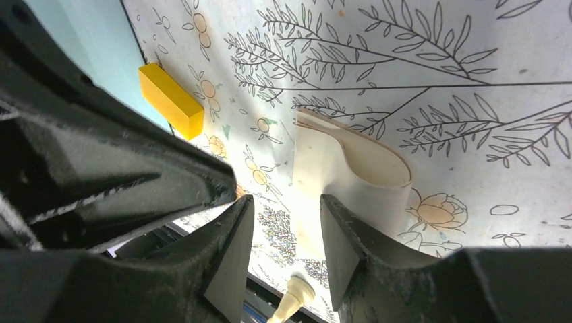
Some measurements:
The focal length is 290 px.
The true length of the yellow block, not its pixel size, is 5.6 cm.
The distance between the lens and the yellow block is 17.9 cm.
